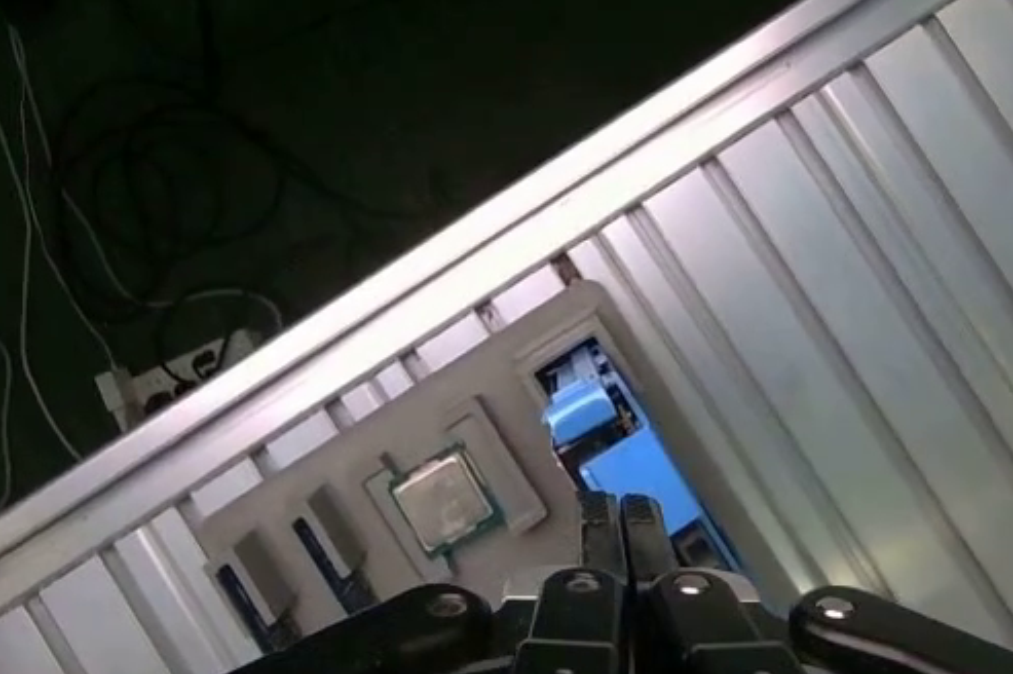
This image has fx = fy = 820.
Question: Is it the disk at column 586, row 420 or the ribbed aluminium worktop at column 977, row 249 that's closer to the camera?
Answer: The disk

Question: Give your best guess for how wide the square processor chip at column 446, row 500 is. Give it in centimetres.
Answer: ~4cm

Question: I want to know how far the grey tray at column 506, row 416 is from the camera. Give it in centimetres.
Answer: ~35cm

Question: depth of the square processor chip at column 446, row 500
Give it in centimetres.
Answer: ~34cm

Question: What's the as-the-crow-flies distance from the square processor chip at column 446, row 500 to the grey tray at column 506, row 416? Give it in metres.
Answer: ~0.04m

